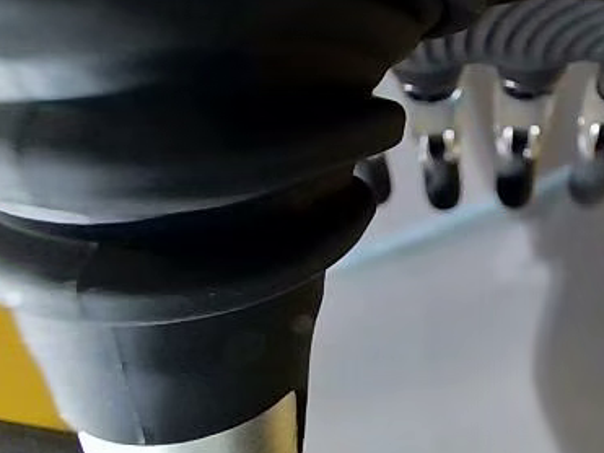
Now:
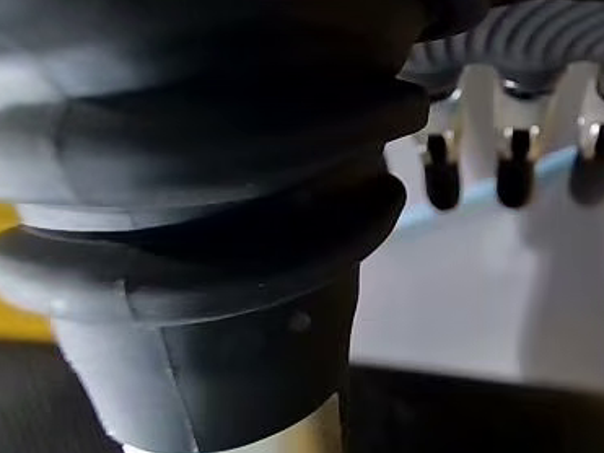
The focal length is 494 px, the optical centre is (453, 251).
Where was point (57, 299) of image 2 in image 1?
moved
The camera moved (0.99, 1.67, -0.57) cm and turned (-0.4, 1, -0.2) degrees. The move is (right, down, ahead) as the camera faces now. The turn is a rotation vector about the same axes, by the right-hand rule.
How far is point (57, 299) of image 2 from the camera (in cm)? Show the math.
Match in image 1: it moved, so can't triangulate
Depth ≈ 6.1 cm
